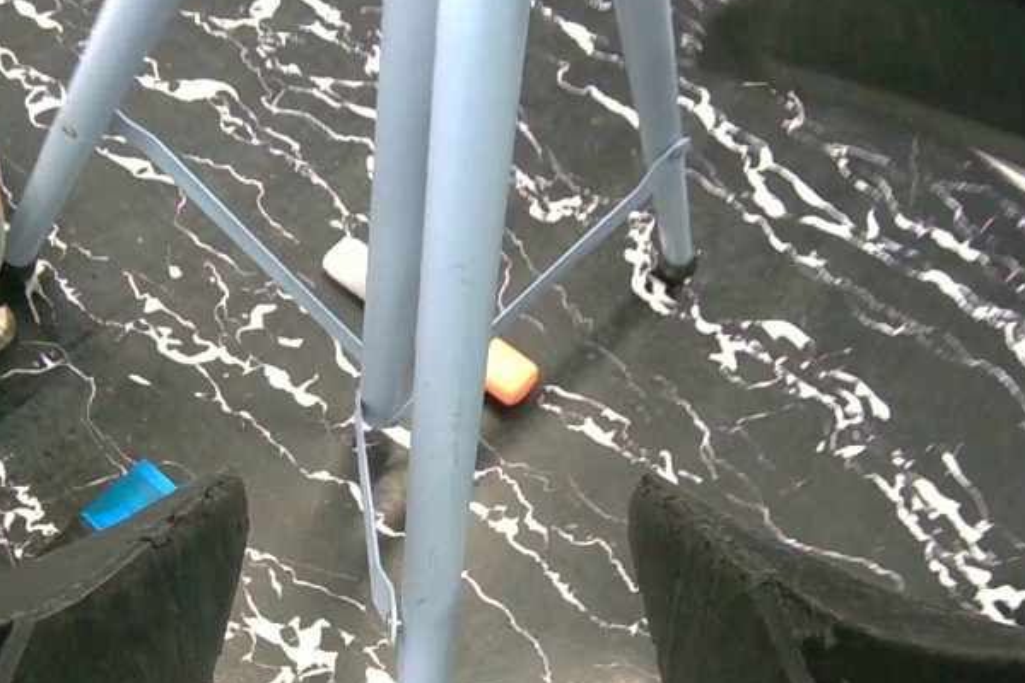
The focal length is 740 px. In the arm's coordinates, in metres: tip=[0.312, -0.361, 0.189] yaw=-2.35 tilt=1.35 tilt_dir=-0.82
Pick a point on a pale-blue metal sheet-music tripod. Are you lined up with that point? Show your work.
Pale-blue metal sheet-music tripod: pixel (463, 238)
Spot straight below the gripper: (436, 485)
Gap right in the image ≈ -0.001 m
Gap up in the image ≈ 0.024 m
Image right, in the arm's axes = (cos(yaw), sin(yaw)) = (cos(-2.35), sin(-2.35)) = (-0.703, -0.711)
Image up, in the arm's axes = (-sin(yaw), cos(yaw)) = (0.711, -0.703)
Move = gap right * image right + gap up * image up = -0.001 * (-0.703, -0.711) + 0.024 * (0.711, -0.703) = (0.018, -0.016) m
New position = tip + move = (0.312, -0.361) + (0.018, -0.016) = (0.330, -0.377) m
Length of the move = sqrt(0.018^2 + (-0.016)^2) = 0.024 m
Lined up (within 0.02 m)? 0.024 >= 0.02, so no
